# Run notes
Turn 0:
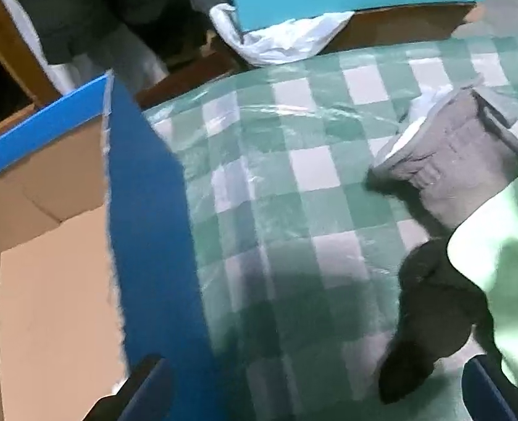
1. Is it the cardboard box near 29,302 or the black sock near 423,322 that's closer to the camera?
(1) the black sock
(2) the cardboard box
(1) the black sock
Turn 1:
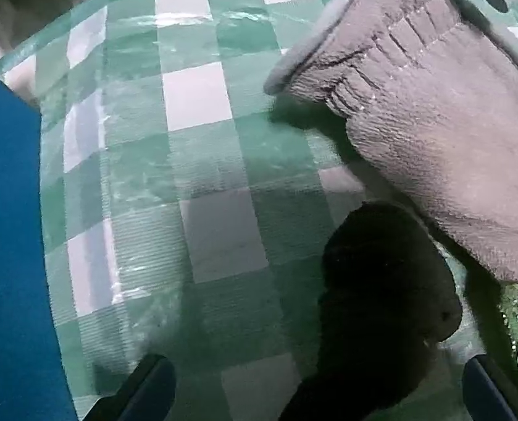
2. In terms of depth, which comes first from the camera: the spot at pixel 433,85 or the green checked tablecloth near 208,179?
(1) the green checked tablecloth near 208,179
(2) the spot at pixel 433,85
(2) the spot at pixel 433,85
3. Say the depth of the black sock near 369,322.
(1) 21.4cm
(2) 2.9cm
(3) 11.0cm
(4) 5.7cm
(3) 11.0cm
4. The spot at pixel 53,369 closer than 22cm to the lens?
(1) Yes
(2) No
(1) Yes
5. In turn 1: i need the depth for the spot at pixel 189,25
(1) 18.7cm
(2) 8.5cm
(1) 18.7cm
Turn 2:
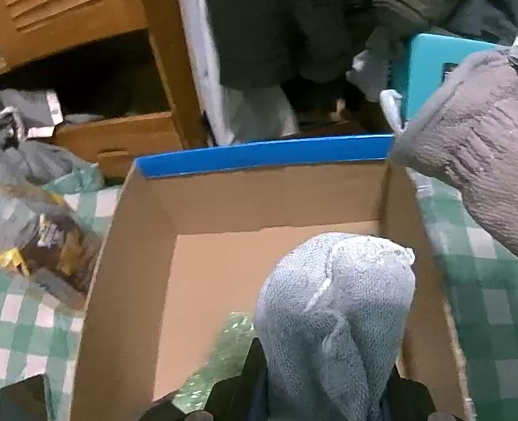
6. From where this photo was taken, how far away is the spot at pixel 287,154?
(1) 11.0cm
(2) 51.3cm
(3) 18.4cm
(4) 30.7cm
(4) 30.7cm
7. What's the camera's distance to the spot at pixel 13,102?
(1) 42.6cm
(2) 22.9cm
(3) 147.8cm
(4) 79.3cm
(4) 79.3cm
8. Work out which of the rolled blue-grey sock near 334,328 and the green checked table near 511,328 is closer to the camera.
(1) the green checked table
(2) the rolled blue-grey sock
(2) the rolled blue-grey sock
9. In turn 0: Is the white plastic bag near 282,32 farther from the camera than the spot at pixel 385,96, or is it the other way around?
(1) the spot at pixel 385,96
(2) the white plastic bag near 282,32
(2) the white plastic bag near 282,32
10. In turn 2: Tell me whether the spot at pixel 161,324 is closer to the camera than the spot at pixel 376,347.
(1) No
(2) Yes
(1) No
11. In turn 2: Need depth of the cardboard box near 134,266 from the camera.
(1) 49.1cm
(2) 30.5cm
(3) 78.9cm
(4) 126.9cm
(2) 30.5cm
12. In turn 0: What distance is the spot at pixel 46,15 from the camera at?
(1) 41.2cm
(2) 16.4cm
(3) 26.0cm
(1) 41.2cm
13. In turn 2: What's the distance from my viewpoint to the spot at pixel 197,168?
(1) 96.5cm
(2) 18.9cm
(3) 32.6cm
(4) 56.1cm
(3) 32.6cm
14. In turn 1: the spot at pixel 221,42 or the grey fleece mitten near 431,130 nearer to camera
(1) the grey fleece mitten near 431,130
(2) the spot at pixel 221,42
(1) the grey fleece mitten near 431,130
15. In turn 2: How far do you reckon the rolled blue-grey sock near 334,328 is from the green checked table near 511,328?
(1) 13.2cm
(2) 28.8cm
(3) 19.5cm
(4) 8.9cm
(2) 28.8cm
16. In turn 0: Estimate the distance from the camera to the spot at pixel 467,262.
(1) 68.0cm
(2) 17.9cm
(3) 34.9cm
(2) 17.9cm
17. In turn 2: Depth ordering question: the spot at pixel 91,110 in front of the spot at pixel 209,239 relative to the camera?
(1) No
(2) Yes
(1) No
